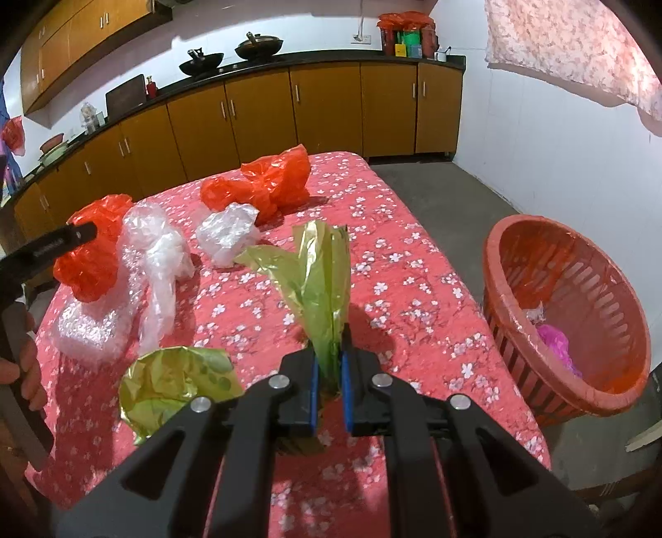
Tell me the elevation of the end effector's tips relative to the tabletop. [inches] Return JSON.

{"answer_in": 1.3}

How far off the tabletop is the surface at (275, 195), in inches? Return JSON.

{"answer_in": 1.1}

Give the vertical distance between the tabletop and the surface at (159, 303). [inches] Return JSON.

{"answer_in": 1.1}

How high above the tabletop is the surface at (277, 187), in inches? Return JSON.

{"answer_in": 1.4}

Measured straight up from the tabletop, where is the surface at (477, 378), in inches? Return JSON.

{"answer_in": 0.0}

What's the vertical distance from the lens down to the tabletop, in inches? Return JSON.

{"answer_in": 5.9}

